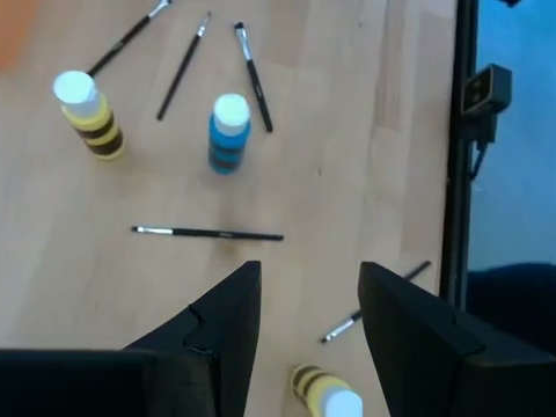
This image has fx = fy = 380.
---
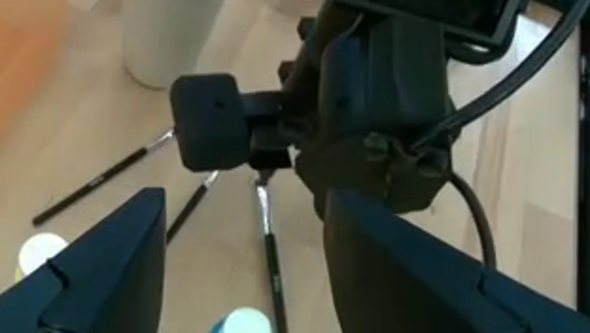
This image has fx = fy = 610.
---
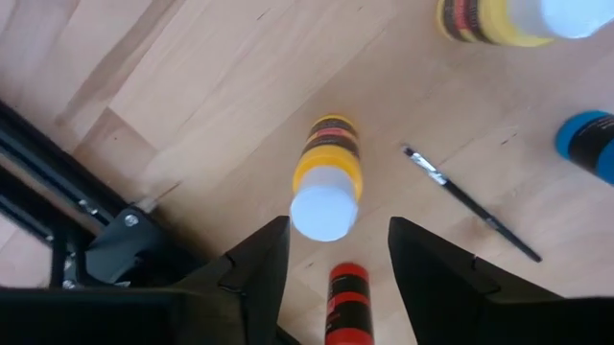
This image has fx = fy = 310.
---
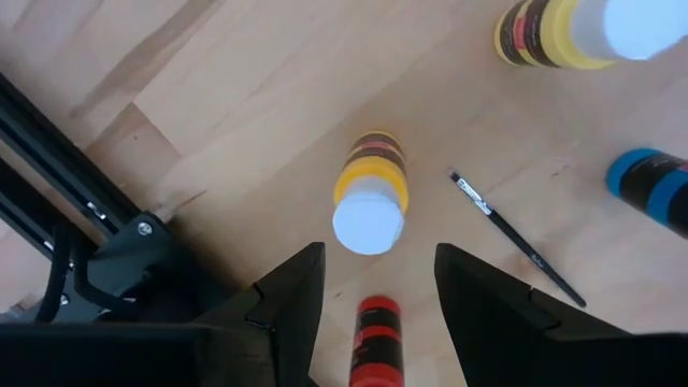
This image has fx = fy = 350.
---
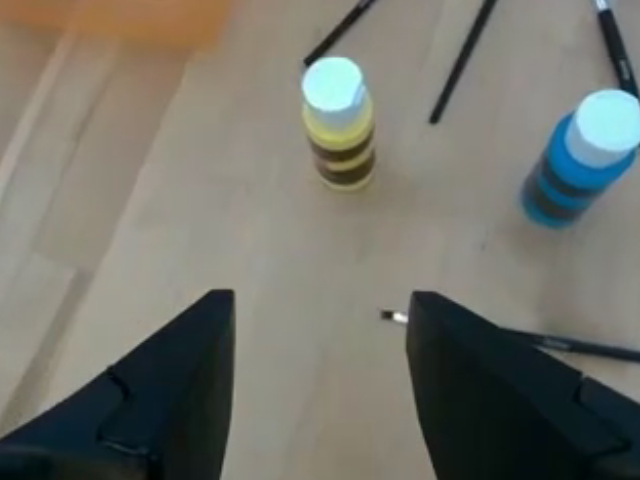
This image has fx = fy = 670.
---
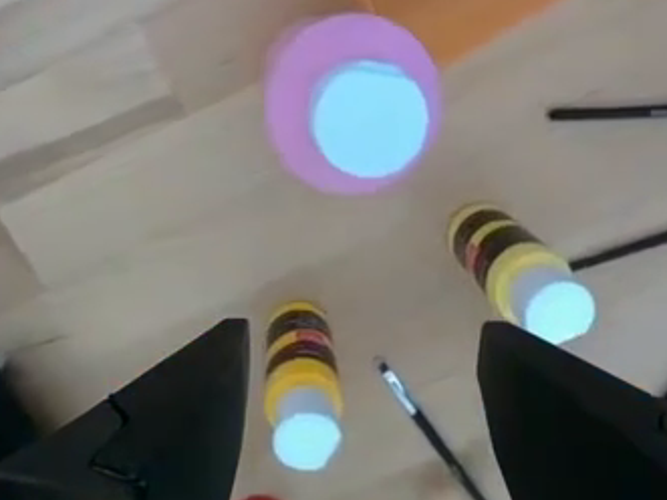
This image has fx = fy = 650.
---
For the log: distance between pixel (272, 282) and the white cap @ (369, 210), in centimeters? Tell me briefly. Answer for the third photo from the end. Straight line: 6.2 centimeters.
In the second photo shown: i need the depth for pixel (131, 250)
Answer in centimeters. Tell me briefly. 7.7 centimeters from the camera.
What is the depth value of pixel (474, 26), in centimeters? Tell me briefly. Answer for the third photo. Pixel (474, 26) sits about 13.0 centimeters away.
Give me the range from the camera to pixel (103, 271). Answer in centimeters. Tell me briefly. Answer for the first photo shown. It's about 32.8 centimeters away.
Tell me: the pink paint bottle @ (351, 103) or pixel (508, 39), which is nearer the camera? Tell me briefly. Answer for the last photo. The pink paint bottle @ (351, 103) sits closer.
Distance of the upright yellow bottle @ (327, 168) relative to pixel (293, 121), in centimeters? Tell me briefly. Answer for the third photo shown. Just about 8.6 centimeters.
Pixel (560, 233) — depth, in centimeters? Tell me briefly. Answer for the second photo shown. Roughly 57.0 centimeters from the viewpoint.
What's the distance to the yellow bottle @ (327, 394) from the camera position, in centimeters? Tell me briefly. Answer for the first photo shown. Depth: 25.4 centimeters.
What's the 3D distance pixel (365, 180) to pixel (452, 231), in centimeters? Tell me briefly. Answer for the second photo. Best guess: 27.9 centimeters.
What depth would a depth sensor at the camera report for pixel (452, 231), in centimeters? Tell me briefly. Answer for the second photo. About 53.3 centimeters from the camera.
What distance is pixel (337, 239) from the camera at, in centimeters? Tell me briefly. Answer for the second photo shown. That's 10.3 centimeters.
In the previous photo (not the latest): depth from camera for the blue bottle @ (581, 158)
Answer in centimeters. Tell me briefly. 28.2 centimeters or so.
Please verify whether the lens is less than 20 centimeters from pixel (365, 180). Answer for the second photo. nope
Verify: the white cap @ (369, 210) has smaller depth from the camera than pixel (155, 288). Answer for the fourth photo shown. yep
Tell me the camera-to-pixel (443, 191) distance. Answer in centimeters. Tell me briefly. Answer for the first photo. Roughly 41.4 centimeters from the viewpoint.
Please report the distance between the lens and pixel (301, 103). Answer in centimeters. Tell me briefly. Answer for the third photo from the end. Close to 21.6 centimeters.
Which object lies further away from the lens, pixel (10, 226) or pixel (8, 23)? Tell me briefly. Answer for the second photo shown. Probably pixel (8, 23).
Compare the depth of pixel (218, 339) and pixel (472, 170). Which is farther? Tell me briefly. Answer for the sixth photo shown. Pixel (472, 170), it's more distant.
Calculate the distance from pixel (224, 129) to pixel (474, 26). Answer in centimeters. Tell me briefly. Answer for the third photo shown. 16.1 centimeters or so.
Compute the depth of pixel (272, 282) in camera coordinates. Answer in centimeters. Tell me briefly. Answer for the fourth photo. Roughly 7.6 centimeters.
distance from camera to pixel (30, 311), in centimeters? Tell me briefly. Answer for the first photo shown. Approximately 30.9 centimeters.
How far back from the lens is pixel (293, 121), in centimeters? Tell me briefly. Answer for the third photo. I'd say 21.2 centimeters.
